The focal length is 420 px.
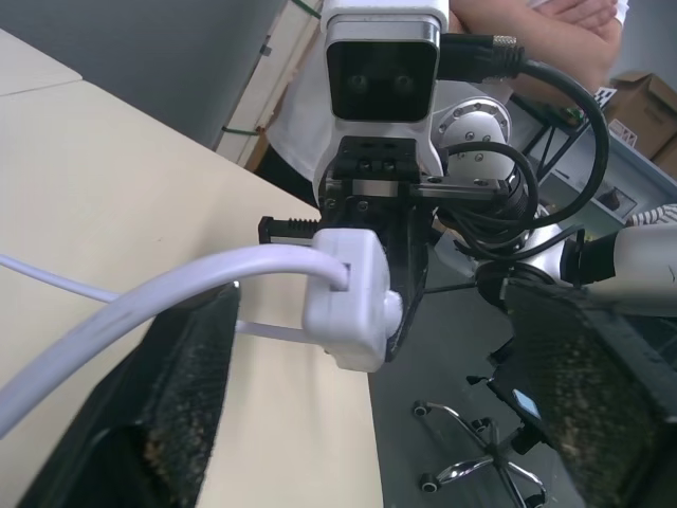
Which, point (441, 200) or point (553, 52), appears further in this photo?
point (553, 52)

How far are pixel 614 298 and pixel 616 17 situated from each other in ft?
1.952

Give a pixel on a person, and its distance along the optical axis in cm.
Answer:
(549,33), 62.2 cm

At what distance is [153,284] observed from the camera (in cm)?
7.0

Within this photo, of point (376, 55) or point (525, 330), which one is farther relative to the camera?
point (376, 55)

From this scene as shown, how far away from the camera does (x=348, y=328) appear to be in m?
0.088

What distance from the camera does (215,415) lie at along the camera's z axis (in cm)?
7.9

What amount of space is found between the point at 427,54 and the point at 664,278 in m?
0.257

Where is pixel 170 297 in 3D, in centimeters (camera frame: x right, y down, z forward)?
(-2.8, 0.7, 7.0)

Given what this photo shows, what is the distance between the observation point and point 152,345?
0.065 meters

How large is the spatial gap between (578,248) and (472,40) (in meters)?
0.238

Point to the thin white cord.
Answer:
[159,301]

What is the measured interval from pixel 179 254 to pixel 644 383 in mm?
330

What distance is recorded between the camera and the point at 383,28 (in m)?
0.145

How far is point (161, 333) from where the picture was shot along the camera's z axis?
6.7 centimetres

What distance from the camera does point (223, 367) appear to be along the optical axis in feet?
0.271

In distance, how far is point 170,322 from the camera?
0.227ft

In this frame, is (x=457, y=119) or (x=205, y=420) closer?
(x=205, y=420)

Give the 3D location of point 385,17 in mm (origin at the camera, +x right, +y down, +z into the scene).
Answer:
(17, -85, 146)

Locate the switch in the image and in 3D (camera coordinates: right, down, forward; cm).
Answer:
(354, 298), at (0.3, 0.9, 8.9)
